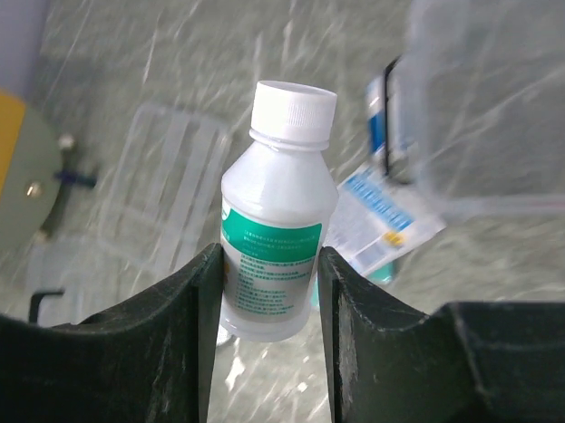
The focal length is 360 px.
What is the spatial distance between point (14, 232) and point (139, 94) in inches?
10.43

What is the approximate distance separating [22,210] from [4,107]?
14.2cm

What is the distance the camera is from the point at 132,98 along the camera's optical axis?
53.2cm

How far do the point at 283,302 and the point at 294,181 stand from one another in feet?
0.16

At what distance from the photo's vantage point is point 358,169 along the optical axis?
354 mm

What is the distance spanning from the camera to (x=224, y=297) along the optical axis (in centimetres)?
14.6

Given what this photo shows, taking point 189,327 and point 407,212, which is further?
point 407,212

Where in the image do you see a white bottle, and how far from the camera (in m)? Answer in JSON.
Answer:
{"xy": [278, 240], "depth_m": 0.124}

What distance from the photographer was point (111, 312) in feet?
0.26

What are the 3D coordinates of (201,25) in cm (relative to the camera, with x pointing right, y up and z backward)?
(-11.3, 25.9, -49.4)

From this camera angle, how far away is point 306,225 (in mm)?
123

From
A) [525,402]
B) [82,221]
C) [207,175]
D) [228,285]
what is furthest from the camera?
[82,221]

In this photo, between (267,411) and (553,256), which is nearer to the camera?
(553,256)

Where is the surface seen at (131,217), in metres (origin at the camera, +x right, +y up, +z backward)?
(-0.213, -0.009, -0.503)

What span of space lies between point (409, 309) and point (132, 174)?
1.644ft

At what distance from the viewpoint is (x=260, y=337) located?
0.478 ft

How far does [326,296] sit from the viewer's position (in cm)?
12.1

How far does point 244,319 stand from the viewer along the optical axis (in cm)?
14.2
